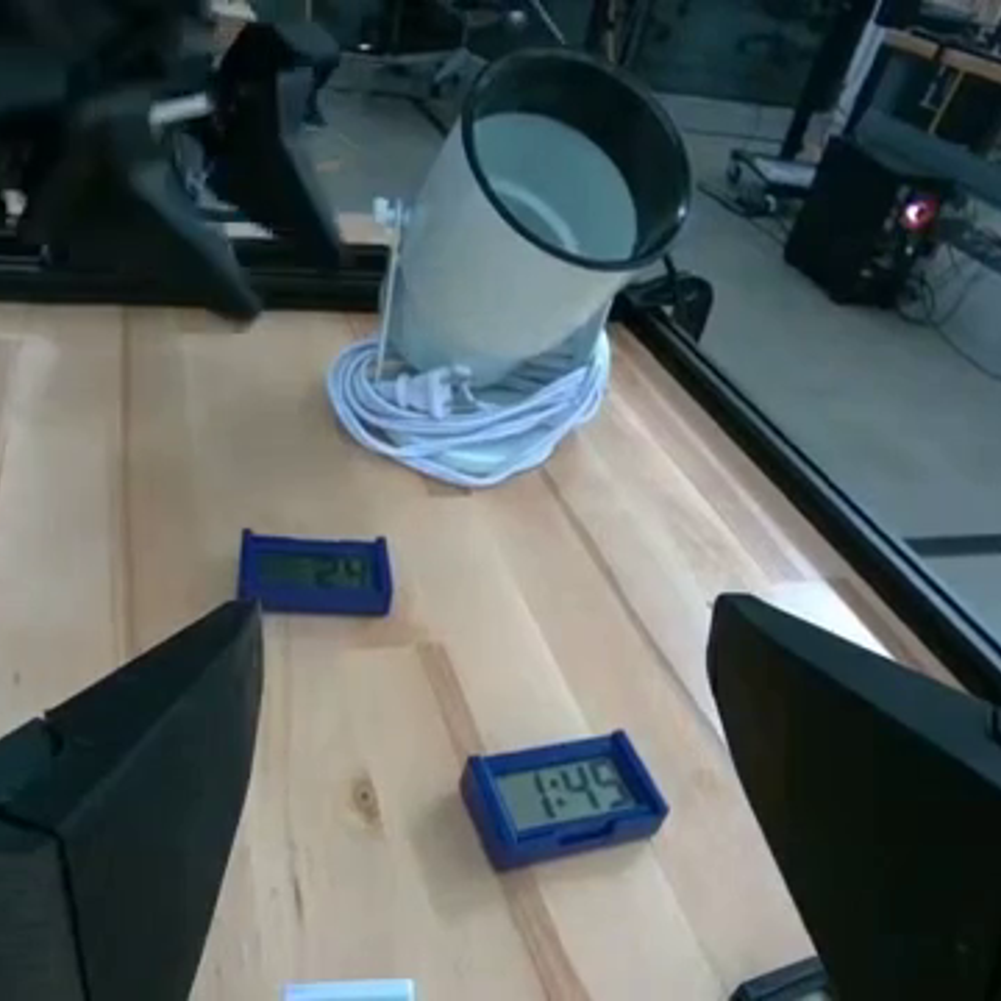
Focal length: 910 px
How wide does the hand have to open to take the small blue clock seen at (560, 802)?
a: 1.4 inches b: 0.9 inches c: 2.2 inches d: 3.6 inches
a

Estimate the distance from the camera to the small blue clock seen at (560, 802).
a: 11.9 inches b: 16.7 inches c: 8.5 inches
a

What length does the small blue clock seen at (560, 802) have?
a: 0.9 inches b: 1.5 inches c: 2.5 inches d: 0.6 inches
c

